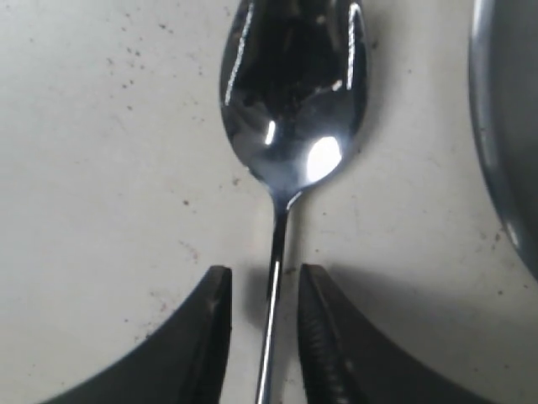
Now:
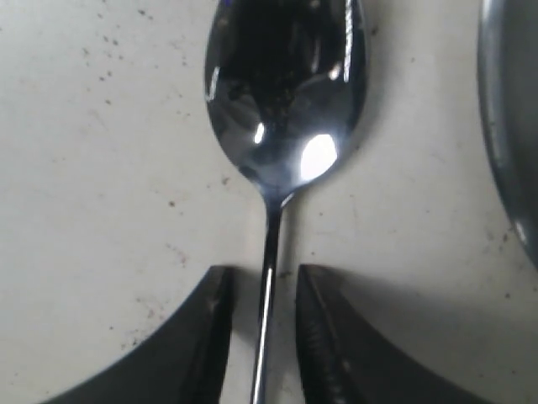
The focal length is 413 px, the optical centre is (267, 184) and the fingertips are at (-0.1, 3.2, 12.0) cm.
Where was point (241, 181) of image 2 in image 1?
[251, 181]
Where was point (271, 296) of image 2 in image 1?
[277, 290]
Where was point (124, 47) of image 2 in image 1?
[146, 58]
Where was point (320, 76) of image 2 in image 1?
[325, 85]
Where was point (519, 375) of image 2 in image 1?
[513, 370]
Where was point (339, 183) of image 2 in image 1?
[342, 184]
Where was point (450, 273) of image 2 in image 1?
[445, 271]
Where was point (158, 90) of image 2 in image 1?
[176, 97]
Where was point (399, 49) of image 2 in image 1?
[397, 61]
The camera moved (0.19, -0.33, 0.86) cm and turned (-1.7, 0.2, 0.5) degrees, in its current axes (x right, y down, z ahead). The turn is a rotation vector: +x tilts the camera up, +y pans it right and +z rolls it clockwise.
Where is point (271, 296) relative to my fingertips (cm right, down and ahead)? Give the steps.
Match in image 1: (277, 290)
Lens distortion: small
With the camera's turn undone = (277, 290) rotated by (1.7, -0.2, -0.5) degrees = (276, 277)
Disparity in y = 277 - 296 = -19 px
Pixels from centre = 277 - 184 = 93 px
Depth = (focal length × move down - pixels from centre × move ahead) / disparity = (413 × (-0.33) - 93 × 0.86) / (-19) = (-136.29 - 79.98) / (-19) = -216.27 / (-19) = 11.4 cm
Right of the camera = (x - centre x) × depth / focal length = (271 - 267) × 11.4 / 413 = 0.1 cm
Down from the camera = (y - centre y) × depth / focal length = (296 - 184) × 11.4 / 413 = 3.1 cm
From the fingertips = (right, down, depth) - fingertips = (0.1, 3.1, 11.4) - (-0.1, 3.2, 12.0) = (0.2, -0.1, -0.6) cm
Between the fingers? yes
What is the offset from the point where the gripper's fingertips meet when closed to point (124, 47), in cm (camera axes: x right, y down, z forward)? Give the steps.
Match in image 1: (146, 58)
Lens distortion: small
With the camera's turn undone = (146, 58) rotated by (1.7, -0.2, -0.5) degrees = (142, 45)
Disparity in x = 142 - 124 = 18 px
Pixels from centre = 142 - 267 = -125 px
Depth = (focal length × move right - pixels from centre × move ahead) / disparity = (413 × 0.19 - (-125) × 0.86) / 18 = (78.47 - (-107.5)) / 18 = 185.97 / 18 = 10.3 cm
Right of the camera = (x - centre x) × depth / focal length = (124 - 267) × 10.3 / 413 = -3.6 cm
Down from the camera = (y - centre y) × depth / focal length = (47 - 184) × 10.3 / 413 = -3.4 cm
From the fingertips = (right, down, depth) - fingertips = (-3.6, -3.4, 10.3) - (-0.1, 3.2, 12.0) = (-3.5, -6.6, -1.7) cm
Between the fingers? no
